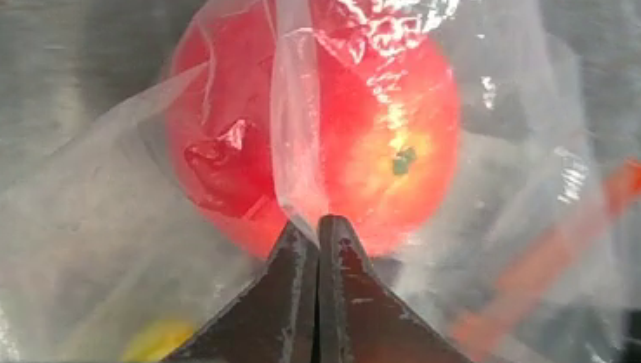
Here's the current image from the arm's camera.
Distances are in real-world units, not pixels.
[request] So how far is the point at x=211, y=117 from the point at x=287, y=360?
[reply] 83 millimeters.
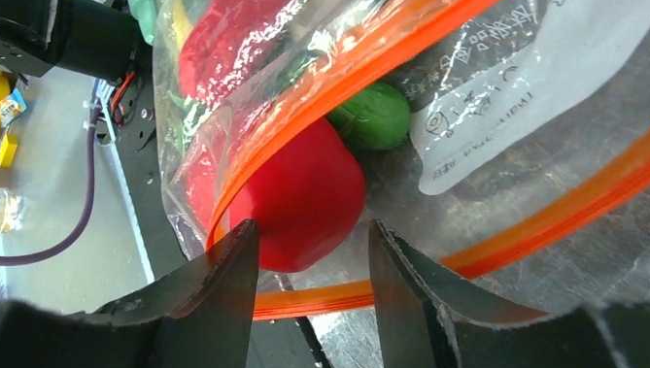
[request] So how far is the point at x=645, y=266 from the point at x=2, y=14?
[reply] 368 millimeters.
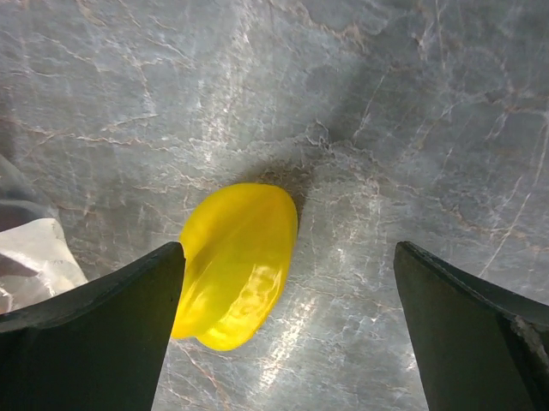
[request] So how far is the point at x=445, y=193 from the point at x=185, y=285?
[reply] 122 millimeters.
